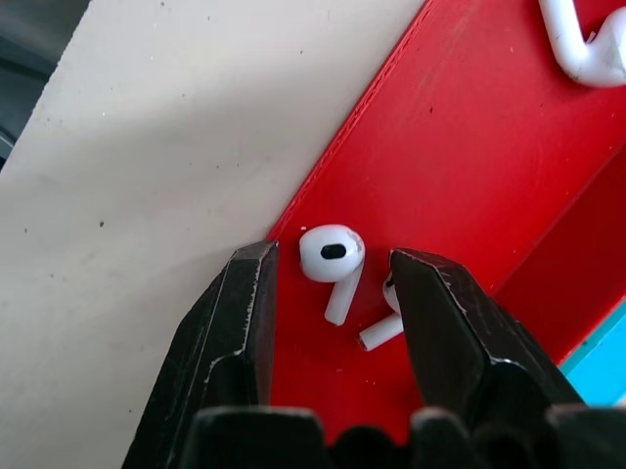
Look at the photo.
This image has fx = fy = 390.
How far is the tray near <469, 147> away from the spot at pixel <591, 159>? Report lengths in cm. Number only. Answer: 4.0
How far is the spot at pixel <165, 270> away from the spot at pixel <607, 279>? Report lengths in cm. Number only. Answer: 11.8
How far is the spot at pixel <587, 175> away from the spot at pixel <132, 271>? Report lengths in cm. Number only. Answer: 13.6
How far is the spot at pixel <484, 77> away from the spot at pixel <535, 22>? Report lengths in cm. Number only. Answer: 1.7
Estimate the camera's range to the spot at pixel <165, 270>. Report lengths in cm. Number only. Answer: 10.7
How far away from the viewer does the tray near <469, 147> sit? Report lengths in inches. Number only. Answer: 4.1
